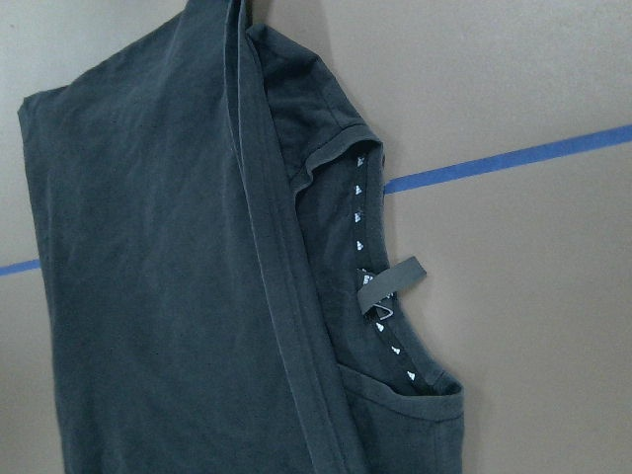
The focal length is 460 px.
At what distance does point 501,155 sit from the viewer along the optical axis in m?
0.294

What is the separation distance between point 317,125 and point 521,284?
0.178 metres

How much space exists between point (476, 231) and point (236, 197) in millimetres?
182

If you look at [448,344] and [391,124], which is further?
[391,124]

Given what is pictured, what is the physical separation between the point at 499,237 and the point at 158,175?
0.283 meters

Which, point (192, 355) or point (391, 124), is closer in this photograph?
point (391, 124)

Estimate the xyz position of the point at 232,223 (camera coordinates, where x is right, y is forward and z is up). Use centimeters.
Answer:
(-6.8, 36.5, 1.0)

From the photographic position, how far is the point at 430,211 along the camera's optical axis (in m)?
0.311

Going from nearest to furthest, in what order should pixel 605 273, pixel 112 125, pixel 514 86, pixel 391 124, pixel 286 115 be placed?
pixel 605 273, pixel 514 86, pixel 391 124, pixel 286 115, pixel 112 125

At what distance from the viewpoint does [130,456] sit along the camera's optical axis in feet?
1.295

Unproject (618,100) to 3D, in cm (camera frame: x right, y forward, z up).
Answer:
(17.9, 27.0, 8.0)

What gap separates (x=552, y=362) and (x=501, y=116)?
15.8cm

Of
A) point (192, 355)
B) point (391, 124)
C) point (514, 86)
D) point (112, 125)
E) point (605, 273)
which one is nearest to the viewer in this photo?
point (605, 273)

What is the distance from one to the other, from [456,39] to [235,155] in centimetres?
18.1

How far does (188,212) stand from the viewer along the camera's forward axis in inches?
15.17

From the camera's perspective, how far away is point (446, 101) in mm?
312

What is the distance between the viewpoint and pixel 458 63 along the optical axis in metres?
0.310

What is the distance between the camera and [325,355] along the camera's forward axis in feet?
1.060

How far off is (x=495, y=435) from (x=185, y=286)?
25.6 cm

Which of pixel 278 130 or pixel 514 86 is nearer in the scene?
pixel 514 86

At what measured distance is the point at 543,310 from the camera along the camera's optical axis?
0.278 metres

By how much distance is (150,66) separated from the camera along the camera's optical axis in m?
0.416

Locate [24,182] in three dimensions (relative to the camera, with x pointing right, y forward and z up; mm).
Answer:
(-314, 489, 57)
